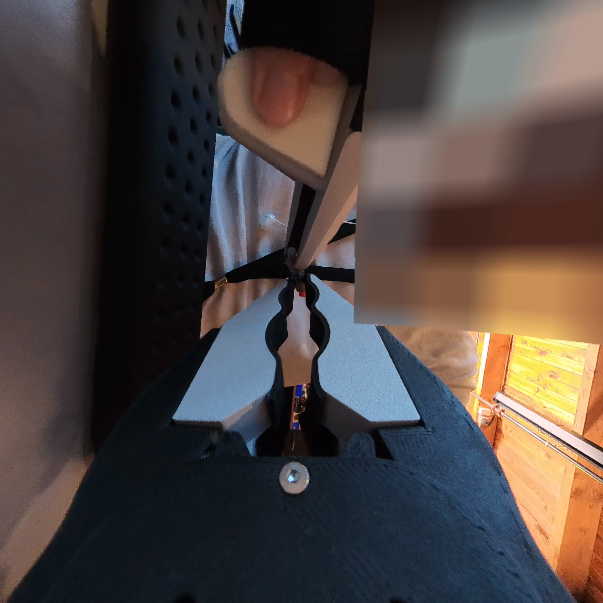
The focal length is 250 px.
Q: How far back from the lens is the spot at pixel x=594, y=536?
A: 213.1 centimeters.
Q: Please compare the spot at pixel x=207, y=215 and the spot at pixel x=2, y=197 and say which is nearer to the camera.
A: The spot at pixel x=2, y=197.
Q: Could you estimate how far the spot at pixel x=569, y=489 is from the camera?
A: 214.7 centimeters.
